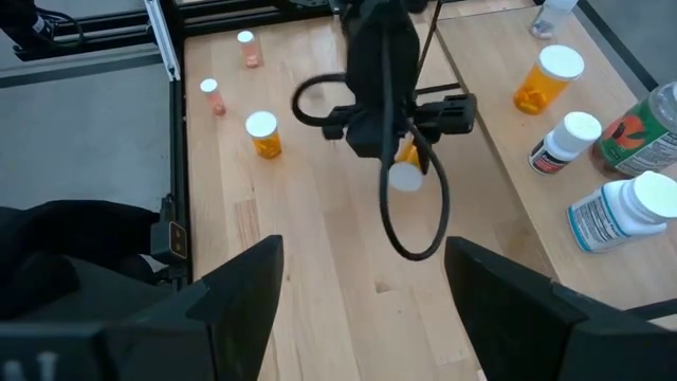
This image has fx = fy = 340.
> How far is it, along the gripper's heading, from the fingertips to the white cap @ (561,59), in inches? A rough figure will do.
11 in.
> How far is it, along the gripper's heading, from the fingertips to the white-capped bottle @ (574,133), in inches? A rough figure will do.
9 in.
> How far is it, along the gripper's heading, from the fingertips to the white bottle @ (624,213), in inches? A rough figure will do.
7 in.
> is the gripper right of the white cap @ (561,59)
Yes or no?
No.
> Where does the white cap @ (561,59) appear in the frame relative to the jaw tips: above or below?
The white cap @ (561,59) appears above the jaw tips in the frame.
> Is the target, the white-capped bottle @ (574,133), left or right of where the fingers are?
From what I can see, right.
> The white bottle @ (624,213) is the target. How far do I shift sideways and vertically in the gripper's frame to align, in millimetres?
Shift 232 mm to the right and 64 mm down.
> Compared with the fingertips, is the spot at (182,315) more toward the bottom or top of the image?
The spot at (182,315) is nearer the bottom of the image than the fingertips.
